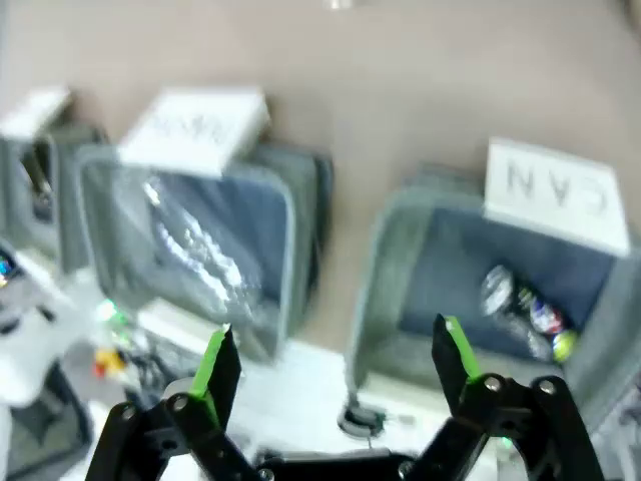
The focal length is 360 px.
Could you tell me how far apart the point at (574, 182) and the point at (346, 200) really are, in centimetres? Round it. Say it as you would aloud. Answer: Twenty-two centimetres
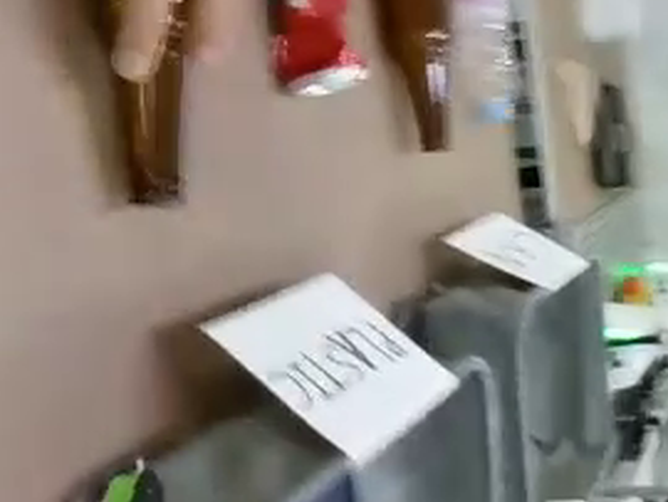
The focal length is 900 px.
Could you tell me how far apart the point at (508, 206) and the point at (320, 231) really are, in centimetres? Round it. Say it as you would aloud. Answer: Thirty-nine centimetres
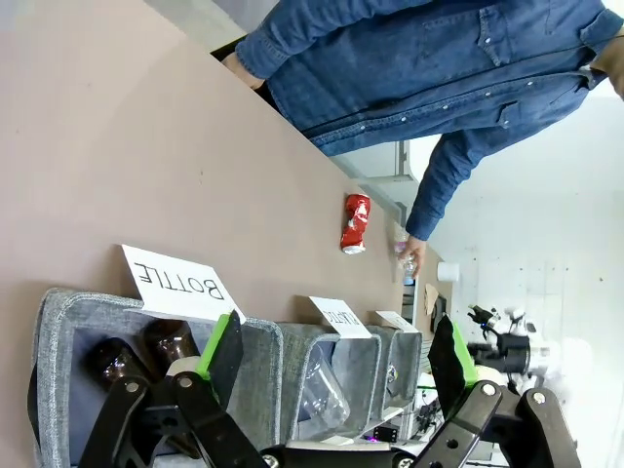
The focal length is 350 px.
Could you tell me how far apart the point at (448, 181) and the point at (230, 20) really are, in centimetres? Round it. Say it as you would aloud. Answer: One hundred thirty-seven centimetres
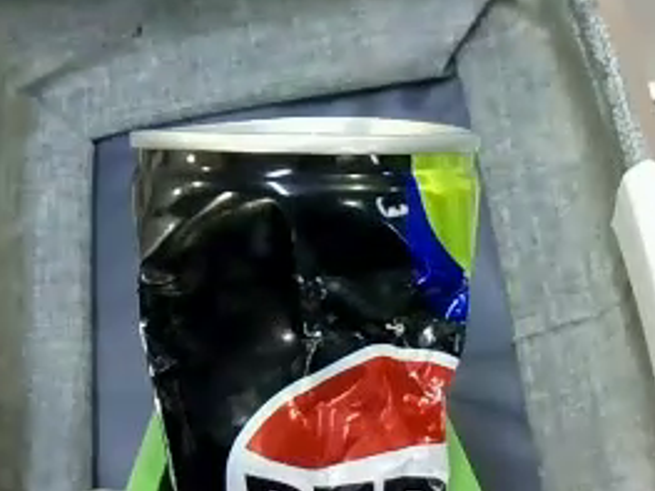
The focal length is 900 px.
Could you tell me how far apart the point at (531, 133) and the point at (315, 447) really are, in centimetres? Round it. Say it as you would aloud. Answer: Twenty-four centimetres
